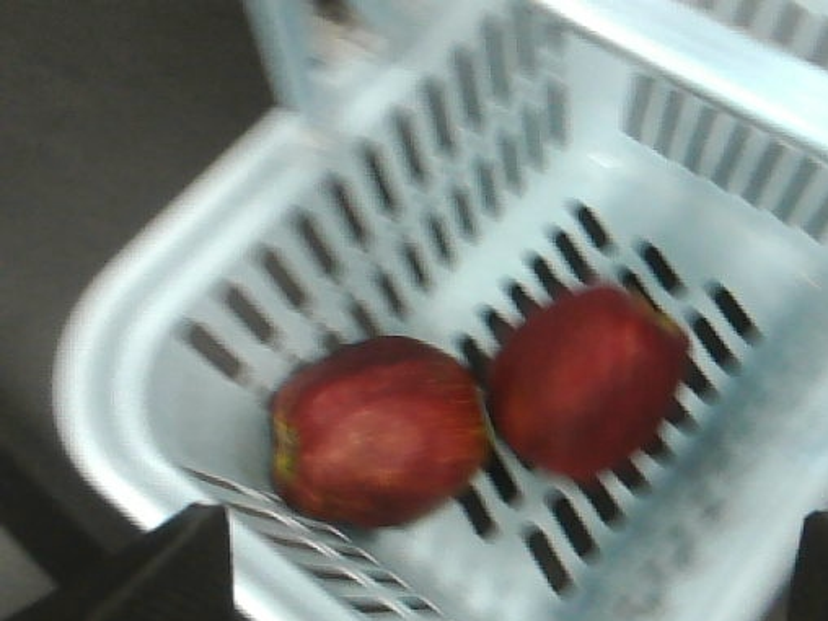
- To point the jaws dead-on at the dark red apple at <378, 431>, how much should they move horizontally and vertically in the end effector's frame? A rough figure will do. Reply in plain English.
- To line the gripper up with the dark red apple at <378, 431> in its own frame, it should move 5 centimetres to the left and 5 centimetres down.
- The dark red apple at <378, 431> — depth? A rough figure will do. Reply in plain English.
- The dark red apple at <378, 431> lies at roughly 29 centimetres from the camera.
